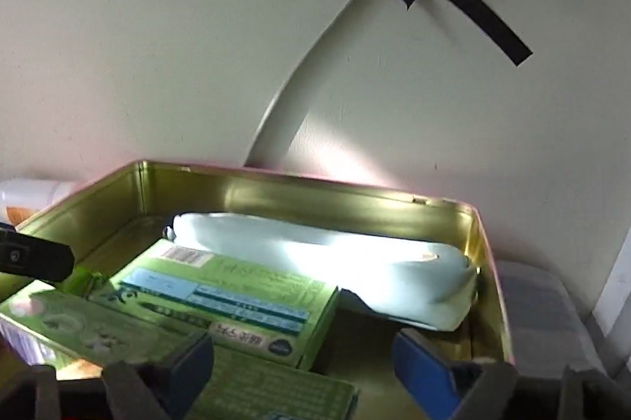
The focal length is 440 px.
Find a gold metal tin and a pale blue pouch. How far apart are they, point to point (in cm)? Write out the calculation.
Gold metal tin: at (492, 280), depth ≈ 24.2 cm
Pale blue pouch: at (316, 253), depth ≈ 27.0 cm
Offset in the image plane ≈ 10.3 cm
Depth offset = 27.0 - 24.2 = 2.8 cm
Straight-line distance = √(offset in the image plane² + depth offset²) = √(10.3² + 2.8²) = 10.7 cm
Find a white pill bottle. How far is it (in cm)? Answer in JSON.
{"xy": [28, 199], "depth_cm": 37.4}
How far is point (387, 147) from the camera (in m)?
0.350
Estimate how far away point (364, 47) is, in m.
0.312
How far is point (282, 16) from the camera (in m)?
0.307
